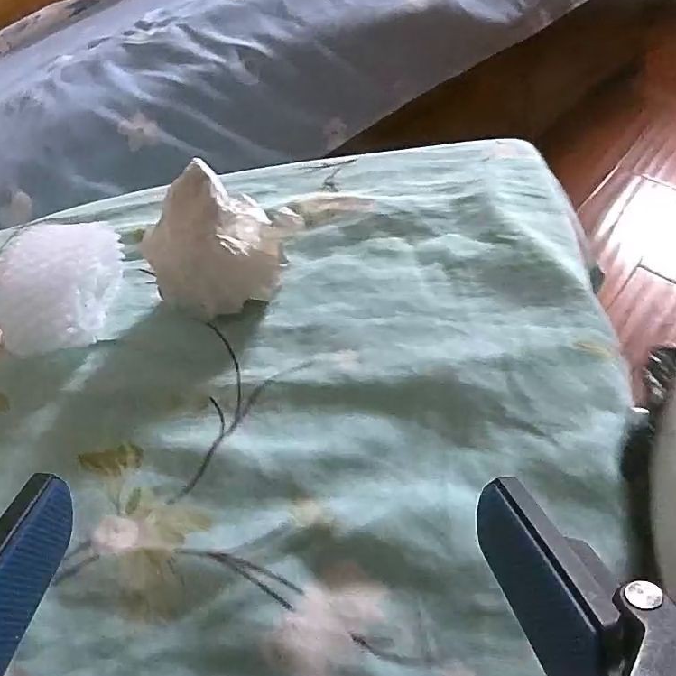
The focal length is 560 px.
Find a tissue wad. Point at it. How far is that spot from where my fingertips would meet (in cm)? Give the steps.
Where the fingertips would meet: pixel (274, 481), depth ≈ 12.9 cm
Tissue wad: pixel (215, 251), depth ≈ 24.1 cm
Ahead = object depth - fingertip depth = 24.1 - 12.9 = 11.2 cm
Right of the fingertips ≈ -2.5 cm
Down from the fingertips ≈ -7.0 cm
Straight-line distance = √(ahead² + right² + down²) = √(11.2² + (-2.5)² + (-7.0)²) = 13.4 cm
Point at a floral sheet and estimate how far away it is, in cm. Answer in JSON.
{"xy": [275, 662], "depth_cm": 14.6}
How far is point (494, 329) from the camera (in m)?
0.207
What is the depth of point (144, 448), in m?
0.225
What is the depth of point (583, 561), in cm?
7.8
